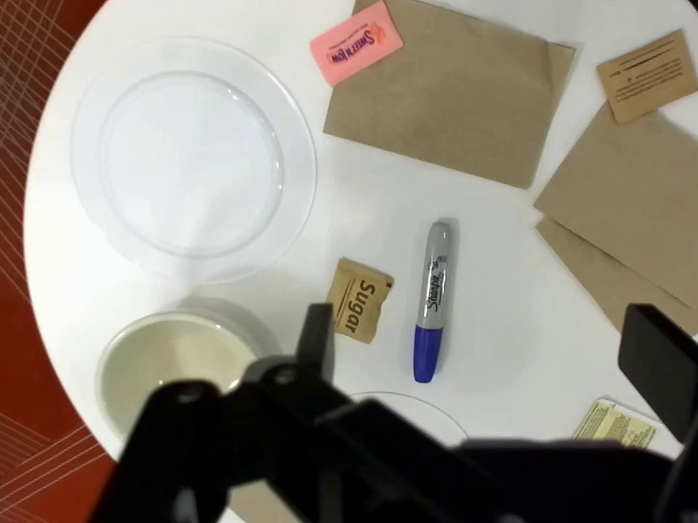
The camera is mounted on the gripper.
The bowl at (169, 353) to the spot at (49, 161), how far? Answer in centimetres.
17.4 cm

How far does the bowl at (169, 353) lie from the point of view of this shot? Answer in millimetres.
448 mm

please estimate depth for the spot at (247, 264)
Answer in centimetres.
43.4 cm

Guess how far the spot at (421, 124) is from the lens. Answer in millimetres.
389 mm

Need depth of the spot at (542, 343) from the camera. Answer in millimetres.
441 mm

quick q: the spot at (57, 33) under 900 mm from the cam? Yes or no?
yes

